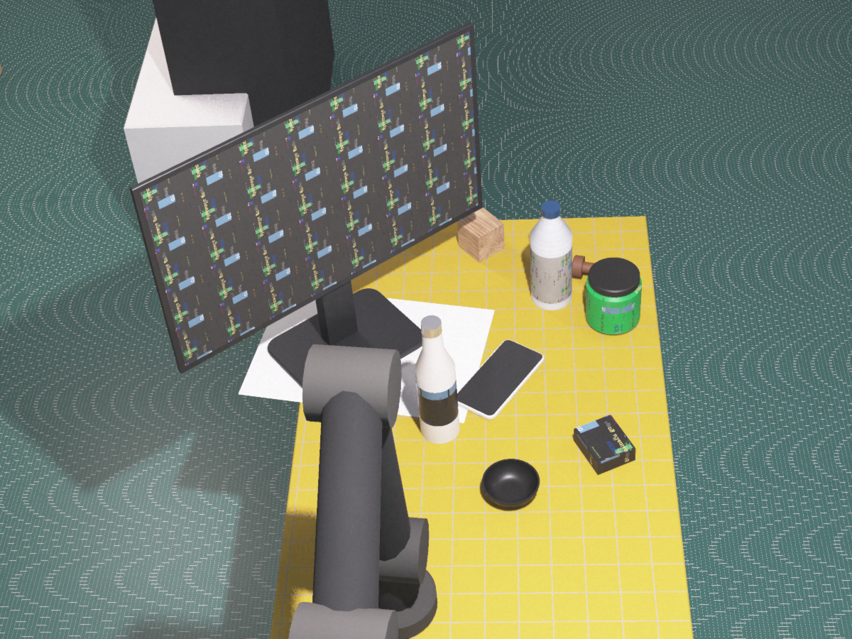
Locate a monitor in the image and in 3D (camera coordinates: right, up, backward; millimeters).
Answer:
(316,209), at (-162, 162, -2157)

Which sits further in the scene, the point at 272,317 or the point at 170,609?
the point at 170,609

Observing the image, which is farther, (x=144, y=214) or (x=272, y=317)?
(x=272, y=317)

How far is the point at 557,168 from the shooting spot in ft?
12.081

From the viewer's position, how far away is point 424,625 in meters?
1.976

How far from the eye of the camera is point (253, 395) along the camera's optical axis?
2.316m

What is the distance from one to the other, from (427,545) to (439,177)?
2.051 ft

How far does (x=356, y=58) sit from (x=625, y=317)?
196.6 cm

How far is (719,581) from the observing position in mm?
2777

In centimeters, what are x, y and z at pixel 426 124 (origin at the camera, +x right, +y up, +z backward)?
(0.1, 29.4, -220.3)

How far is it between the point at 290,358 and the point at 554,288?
44.3cm

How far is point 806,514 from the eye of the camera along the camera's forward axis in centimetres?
287.4

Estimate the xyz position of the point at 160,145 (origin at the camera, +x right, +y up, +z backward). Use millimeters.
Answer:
(-591, 386, -3243)

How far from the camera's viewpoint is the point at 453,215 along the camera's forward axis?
236.1 cm

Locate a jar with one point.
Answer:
(613, 295)

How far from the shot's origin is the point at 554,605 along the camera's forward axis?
200.1 cm

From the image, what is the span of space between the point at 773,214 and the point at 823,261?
19.4 cm

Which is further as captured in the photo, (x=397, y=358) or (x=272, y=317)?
(x=272, y=317)

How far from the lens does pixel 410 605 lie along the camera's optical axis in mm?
1971
